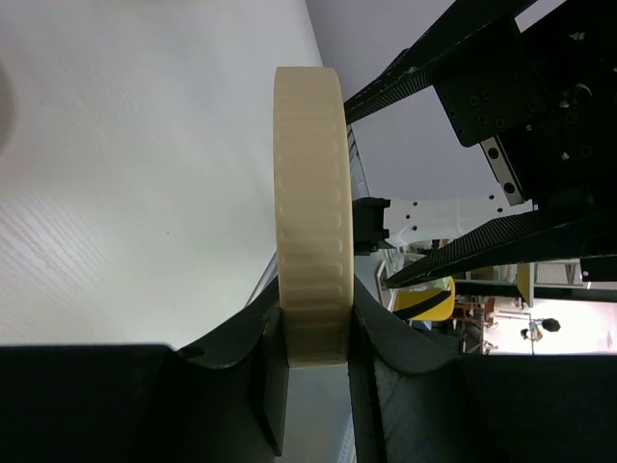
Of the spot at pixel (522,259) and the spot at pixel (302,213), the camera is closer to the spot at pixel (302,213).
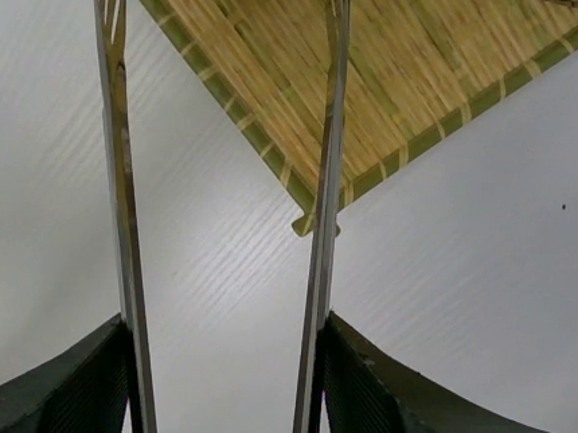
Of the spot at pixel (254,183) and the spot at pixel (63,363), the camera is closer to the spot at pixel (63,363).
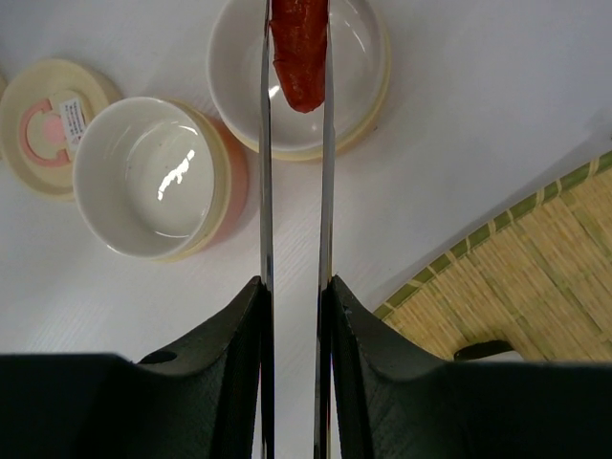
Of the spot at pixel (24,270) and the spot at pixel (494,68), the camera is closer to the spot at pixel (494,68).
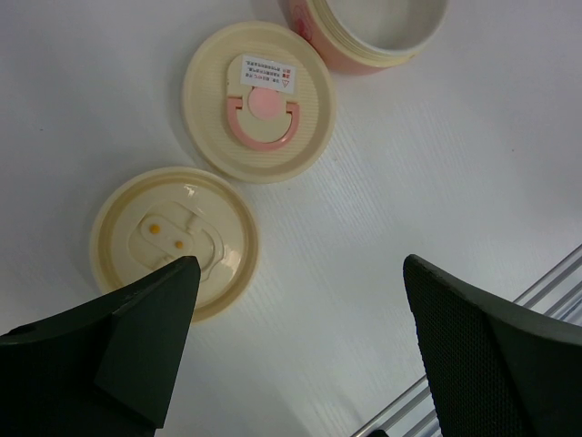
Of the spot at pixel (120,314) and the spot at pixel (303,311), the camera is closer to the spot at pixel (120,314).
